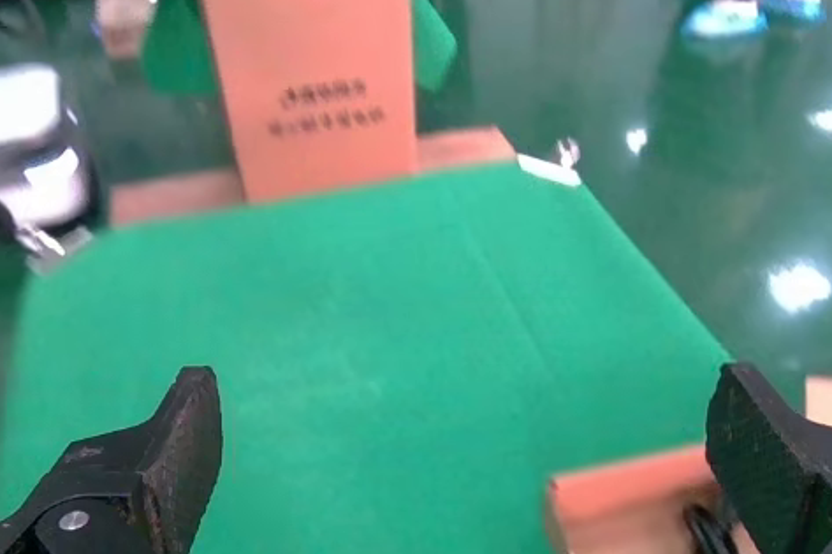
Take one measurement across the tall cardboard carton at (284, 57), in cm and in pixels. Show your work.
Real size ~ 41.3 cm
Endpoints: (214, 62), (411, 50)
Apparent size = sqrt((411 - 214)**2 + (62 - 50)**2) = 197 px
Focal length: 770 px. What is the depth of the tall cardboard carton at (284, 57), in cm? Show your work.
Depth = focal length * real size / apparent size = 770 * 41.3 / 197 = 161.4 cm
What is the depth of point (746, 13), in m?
3.08
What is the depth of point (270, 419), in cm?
61.9
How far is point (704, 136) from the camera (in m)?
2.36
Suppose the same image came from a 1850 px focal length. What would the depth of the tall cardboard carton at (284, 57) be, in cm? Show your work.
Depth = focal length * real size / apparent size = 1850 * 41.3 / 197 = 387.8 cm
